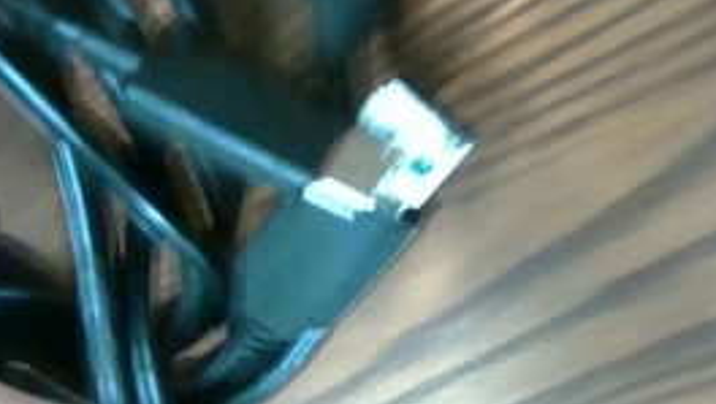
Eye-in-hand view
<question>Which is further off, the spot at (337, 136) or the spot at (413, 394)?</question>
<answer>The spot at (413, 394)</answer>
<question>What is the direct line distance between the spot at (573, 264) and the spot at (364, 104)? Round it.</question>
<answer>About 4cm</answer>
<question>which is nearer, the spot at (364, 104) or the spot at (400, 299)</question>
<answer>The spot at (364, 104)</answer>
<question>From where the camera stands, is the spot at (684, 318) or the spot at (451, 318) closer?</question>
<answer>The spot at (684, 318)</answer>
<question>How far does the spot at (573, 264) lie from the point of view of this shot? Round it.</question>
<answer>About 13cm</answer>
